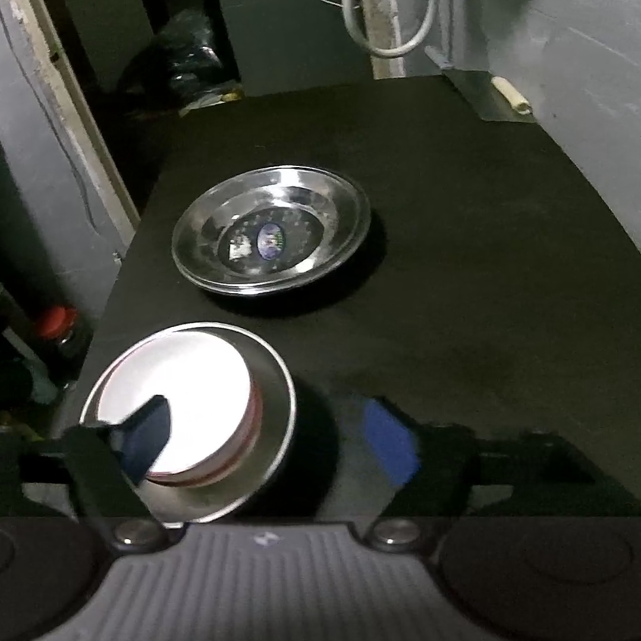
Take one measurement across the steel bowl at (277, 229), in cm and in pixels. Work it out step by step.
Physical size ~ 16.9 cm
Edge pixels: (171, 247), (370, 212)
Size in pixels = sqrt((370 - 171)**2 + (247 - 212)**2) = 202 px
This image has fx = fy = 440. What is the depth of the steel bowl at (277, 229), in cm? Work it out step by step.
Depth = focal length * physical size / size in pixels = 440 * 16.9 / 202 = 36.8 cm
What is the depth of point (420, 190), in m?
0.402
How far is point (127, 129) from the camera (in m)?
1.843
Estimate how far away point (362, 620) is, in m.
0.038
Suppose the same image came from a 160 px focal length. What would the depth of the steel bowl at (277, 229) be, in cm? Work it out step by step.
Depth = focal length * physical size / size in pixels = 160 * 16.9 / 202 = 13.4 cm
